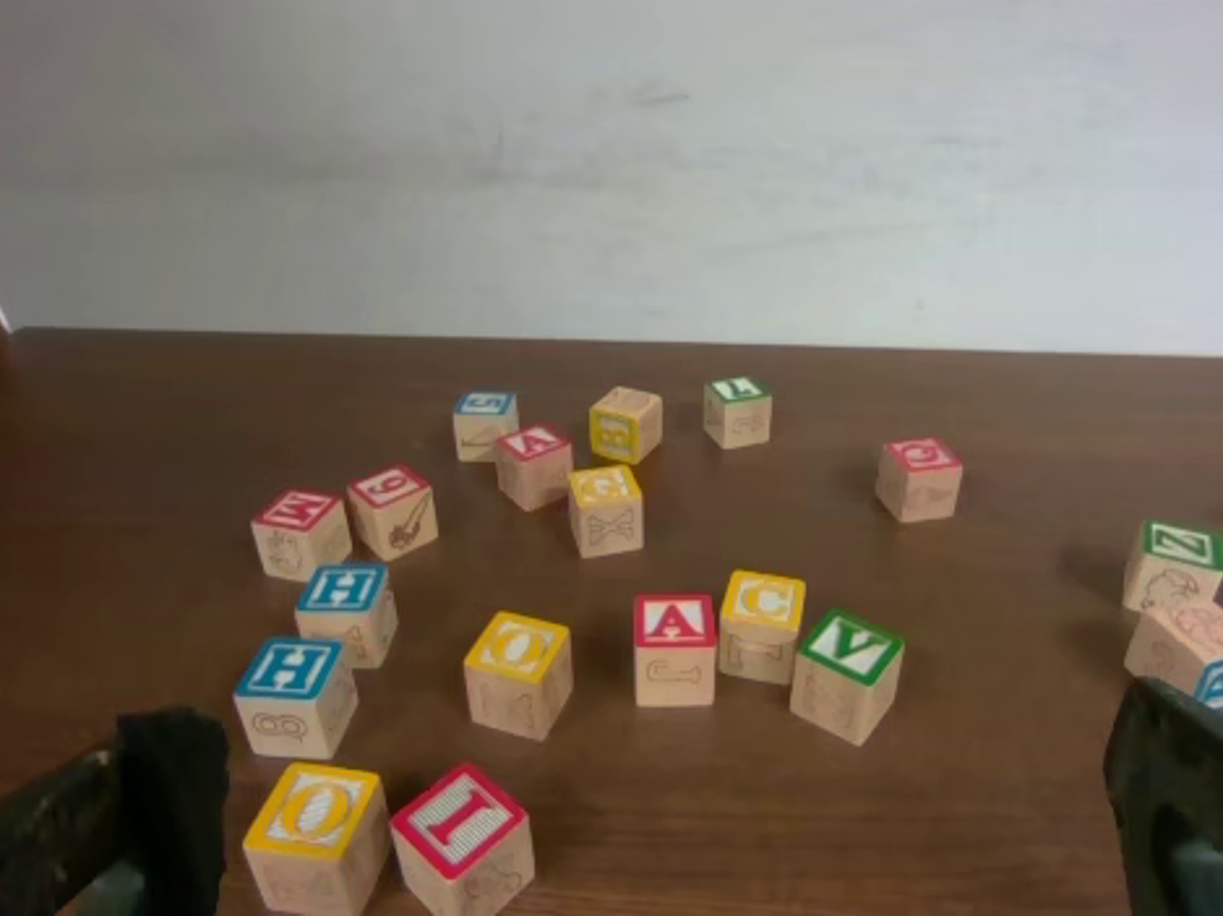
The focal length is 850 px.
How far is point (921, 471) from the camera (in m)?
0.414
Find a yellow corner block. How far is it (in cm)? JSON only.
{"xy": [311, 812], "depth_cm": 25.0}
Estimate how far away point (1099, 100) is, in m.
0.522
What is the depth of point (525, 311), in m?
0.626
